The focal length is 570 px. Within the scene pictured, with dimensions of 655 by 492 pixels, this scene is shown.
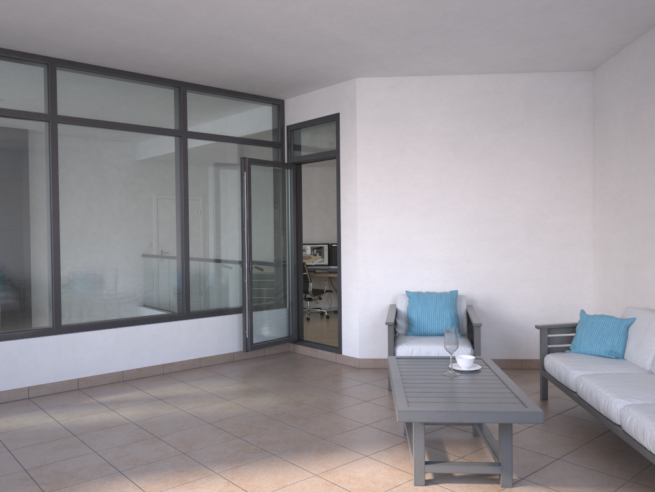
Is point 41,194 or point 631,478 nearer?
point 631,478

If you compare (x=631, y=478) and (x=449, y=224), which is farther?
(x=449, y=224)

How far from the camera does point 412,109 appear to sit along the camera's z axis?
18.4ft

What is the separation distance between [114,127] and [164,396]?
2476mm

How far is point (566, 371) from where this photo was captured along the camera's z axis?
13.1 feet

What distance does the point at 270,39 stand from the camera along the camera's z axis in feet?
14.8

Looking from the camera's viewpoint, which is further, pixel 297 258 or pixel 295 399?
pixel 297 258

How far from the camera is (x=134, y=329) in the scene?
5359 mm

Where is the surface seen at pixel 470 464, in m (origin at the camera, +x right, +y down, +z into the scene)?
(0.76, 1.16, 3.02)

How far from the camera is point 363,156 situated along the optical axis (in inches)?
223

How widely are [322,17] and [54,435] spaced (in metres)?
3.45

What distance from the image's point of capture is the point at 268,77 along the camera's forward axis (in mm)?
5610

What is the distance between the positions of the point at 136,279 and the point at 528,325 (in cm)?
384

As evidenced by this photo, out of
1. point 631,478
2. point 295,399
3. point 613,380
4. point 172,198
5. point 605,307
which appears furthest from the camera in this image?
point 172,198

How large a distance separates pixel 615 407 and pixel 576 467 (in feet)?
1.34

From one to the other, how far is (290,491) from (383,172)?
3.43m

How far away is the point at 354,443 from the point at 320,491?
0.71m

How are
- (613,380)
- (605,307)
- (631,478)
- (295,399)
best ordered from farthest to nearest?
(605,307), (295,399), (613,380), (631,478)

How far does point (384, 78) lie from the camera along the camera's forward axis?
18.5 ft

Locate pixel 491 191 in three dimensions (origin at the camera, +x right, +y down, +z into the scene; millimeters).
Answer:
(1614, -532, 5579)

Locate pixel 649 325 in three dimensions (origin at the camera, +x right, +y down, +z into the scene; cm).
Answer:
(226, 56, 399)

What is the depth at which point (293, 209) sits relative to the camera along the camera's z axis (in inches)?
252

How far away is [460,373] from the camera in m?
3.55
